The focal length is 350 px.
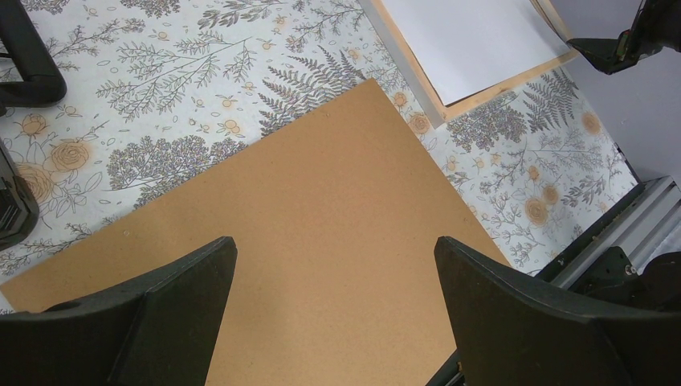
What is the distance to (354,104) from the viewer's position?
0.409 m

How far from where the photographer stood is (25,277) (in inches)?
10.55

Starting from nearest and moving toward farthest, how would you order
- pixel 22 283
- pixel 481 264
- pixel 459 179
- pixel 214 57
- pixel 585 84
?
pixel 481 264 < pixel 22 283 < pixel 214 57 < pixel 459 179 < pixel 585 84

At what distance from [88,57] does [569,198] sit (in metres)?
0.613

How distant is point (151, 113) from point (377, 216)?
25.2 cm

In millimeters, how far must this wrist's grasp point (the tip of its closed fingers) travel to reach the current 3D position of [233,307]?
207

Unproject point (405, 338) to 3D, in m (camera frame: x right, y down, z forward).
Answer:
(0.067, 0.148, 0.359)

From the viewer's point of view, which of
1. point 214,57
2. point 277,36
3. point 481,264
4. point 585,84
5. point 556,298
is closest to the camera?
point 556,298

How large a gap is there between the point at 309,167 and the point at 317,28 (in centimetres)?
18.4

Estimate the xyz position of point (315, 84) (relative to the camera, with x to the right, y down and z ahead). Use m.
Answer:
(-0.032, -0.132, 0.403)

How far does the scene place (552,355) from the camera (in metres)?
0.068

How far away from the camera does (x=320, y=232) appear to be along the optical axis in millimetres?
358

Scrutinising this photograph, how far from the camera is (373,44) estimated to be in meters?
0.448

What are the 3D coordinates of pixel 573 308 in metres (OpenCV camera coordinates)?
(0.047, 0.022, 0.069)

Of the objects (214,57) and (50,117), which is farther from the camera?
(214,57)

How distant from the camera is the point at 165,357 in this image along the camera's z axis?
0.292 ft

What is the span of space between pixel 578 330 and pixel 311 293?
29.7 cm

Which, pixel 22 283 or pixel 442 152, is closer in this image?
pixel 22 283

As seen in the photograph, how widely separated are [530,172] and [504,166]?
4.6cm

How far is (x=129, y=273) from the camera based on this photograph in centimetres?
29.3

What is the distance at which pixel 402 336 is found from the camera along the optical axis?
14.15 inches

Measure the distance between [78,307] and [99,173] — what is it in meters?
0.288

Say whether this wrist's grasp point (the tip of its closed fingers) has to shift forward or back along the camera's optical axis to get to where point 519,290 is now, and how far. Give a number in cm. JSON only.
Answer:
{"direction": "back", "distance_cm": 6.5}

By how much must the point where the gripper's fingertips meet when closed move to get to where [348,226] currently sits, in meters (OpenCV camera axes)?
(0.009, 0.013, 0.221)

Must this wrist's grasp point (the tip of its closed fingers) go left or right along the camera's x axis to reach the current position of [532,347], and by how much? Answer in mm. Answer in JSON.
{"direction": "right", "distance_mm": 44}

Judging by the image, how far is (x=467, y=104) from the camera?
1.477ft

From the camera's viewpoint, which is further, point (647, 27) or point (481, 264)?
point (647, 27)
